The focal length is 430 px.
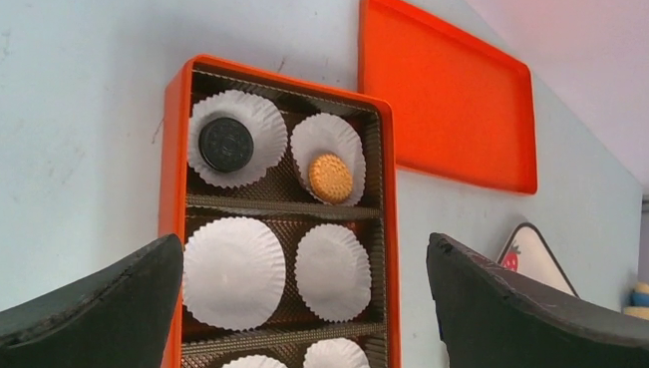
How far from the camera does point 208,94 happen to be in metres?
0.351

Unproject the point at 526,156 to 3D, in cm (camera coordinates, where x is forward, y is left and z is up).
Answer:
(63.2, -29.3, 4.0)

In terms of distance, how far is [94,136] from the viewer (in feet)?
1.024

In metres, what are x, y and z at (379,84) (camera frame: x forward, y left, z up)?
(0.489, -0.061, 0.112)

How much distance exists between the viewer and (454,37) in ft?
1.899

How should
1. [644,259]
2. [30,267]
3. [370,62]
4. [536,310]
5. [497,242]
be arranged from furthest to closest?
[644,259]
[497,242]
[370,62]
[30,267]
[536,310]

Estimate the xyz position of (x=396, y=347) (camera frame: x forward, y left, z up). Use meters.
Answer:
(0.379, -0.063, -0.145)

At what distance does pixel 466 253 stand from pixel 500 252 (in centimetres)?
50.3

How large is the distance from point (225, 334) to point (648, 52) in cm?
64.9

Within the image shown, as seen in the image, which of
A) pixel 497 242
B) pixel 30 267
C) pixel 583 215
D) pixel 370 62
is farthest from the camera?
pixel 583 215

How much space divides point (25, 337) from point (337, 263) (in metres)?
0.356

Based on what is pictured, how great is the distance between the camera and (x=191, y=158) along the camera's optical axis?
340mm

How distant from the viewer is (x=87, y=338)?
0.083 metres

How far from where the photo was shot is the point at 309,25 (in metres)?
0.444

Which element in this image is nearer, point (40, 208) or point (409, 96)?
point (40, 208)

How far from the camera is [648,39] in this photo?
0.575 m

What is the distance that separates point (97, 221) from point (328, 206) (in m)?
0.185

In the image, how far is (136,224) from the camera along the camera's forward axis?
32.0cm

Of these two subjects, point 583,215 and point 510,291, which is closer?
point 510,291

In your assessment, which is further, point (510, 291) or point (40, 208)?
point (40, 208)

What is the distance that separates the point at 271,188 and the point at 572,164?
0.566 meters

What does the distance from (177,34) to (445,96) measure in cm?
33.7

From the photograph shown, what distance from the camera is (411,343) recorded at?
0.463m
